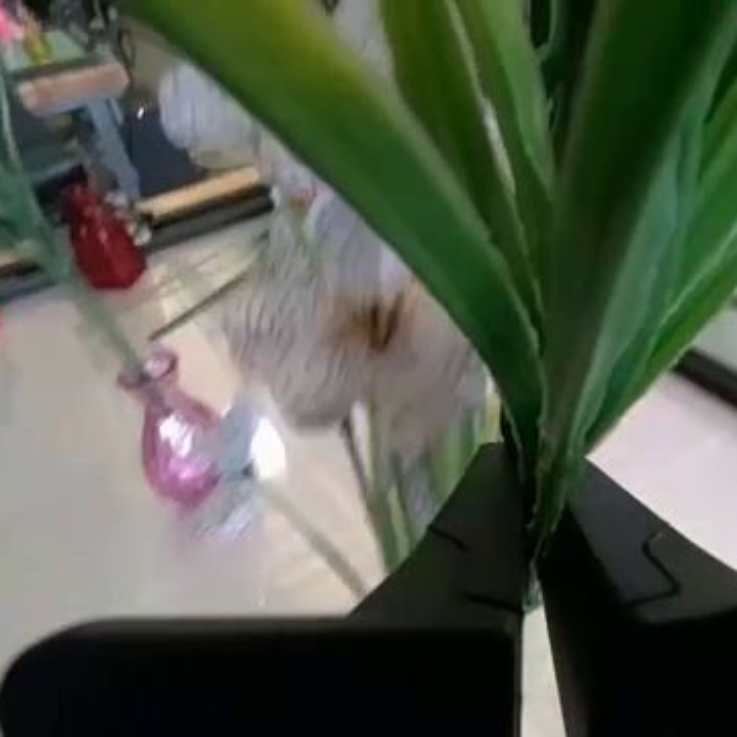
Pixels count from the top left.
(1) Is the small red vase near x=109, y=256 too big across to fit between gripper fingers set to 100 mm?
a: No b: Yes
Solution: a
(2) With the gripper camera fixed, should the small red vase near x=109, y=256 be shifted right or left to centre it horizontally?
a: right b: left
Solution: a
